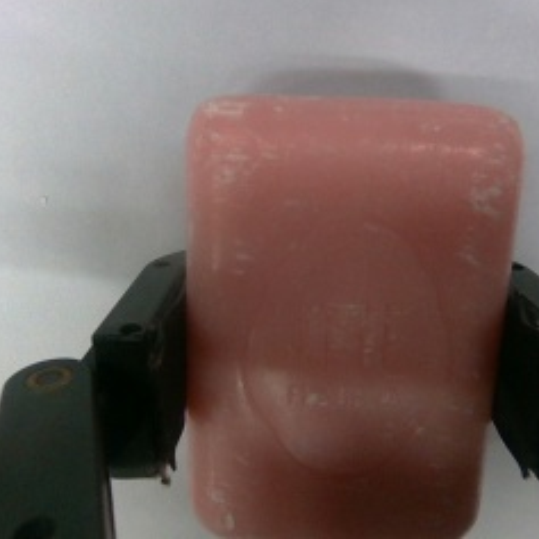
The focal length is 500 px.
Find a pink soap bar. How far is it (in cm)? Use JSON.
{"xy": [353, 192], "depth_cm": 6.5}
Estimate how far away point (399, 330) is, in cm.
6.9
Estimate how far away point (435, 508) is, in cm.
7.5
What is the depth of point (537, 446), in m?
0.07
